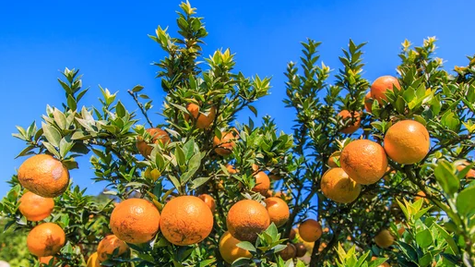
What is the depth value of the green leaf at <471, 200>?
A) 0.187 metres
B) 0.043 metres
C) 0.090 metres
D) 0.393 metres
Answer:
D
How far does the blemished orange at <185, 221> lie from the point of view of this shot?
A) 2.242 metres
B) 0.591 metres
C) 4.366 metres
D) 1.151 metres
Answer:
B
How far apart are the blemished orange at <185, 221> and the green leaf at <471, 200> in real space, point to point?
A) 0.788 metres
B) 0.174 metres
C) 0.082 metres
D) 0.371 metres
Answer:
D
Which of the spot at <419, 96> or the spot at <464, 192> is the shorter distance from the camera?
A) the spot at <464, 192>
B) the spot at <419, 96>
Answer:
A
